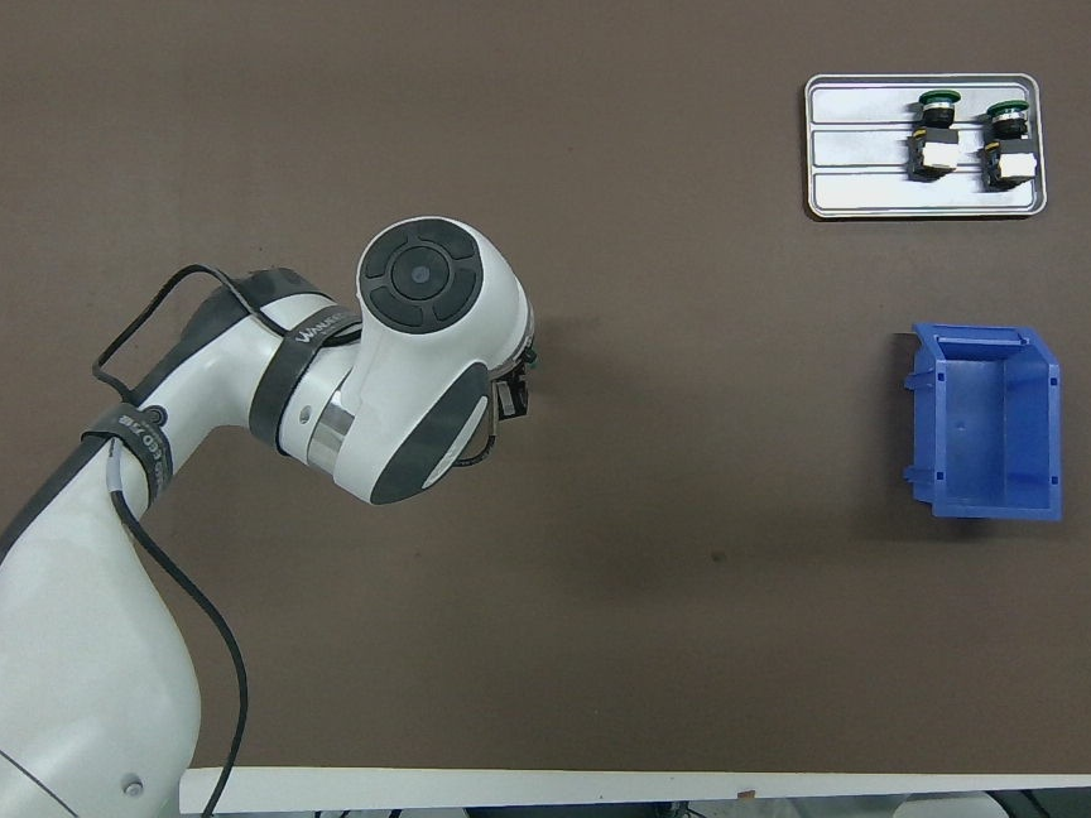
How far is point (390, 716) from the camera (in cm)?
81.8
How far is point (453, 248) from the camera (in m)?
0.48
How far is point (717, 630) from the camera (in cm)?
83.7
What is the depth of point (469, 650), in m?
0.83
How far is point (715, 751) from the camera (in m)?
0.82
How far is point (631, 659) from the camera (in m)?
0.83
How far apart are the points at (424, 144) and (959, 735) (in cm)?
77.2
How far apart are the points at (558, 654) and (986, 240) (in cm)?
59.0
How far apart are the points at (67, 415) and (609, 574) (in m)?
0.55
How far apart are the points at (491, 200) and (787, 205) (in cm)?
29.8
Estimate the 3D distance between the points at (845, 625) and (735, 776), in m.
0.18
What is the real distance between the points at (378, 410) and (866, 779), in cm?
62.8
